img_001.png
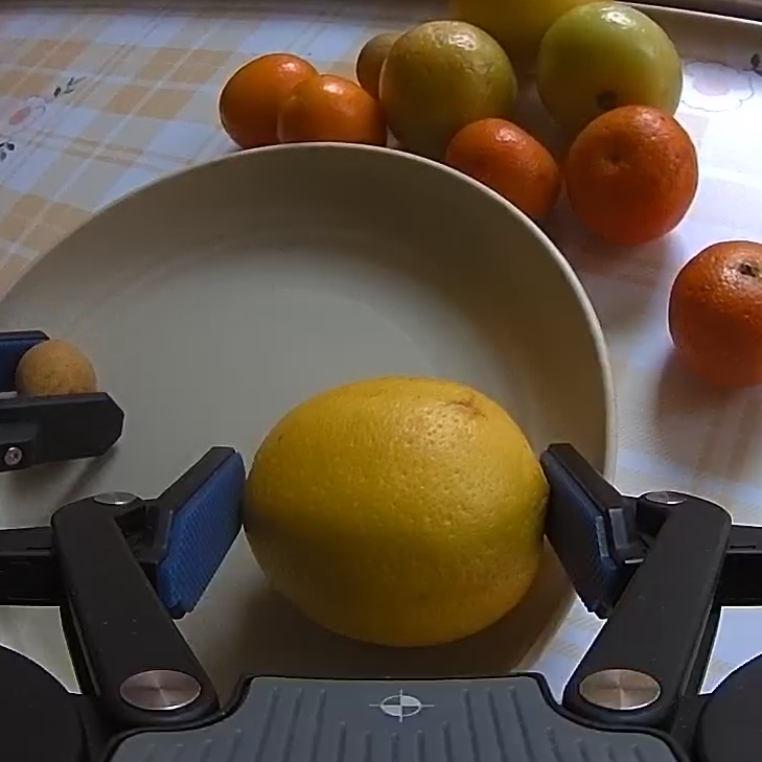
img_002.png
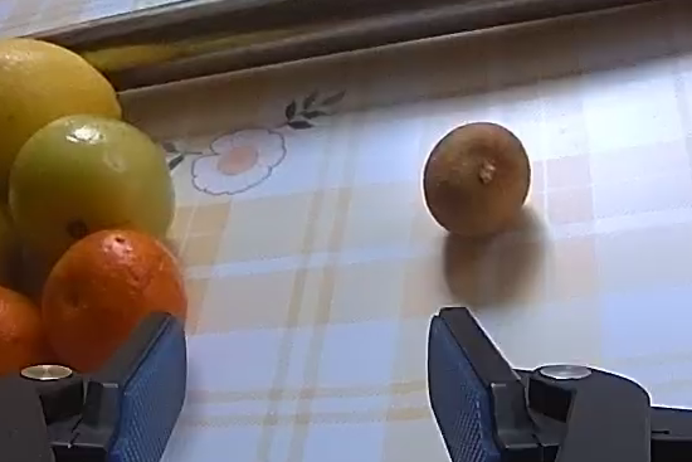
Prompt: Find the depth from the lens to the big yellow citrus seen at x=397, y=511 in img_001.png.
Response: Around 0.114 metres.

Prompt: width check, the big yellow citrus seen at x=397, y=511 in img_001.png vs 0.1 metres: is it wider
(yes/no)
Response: No.

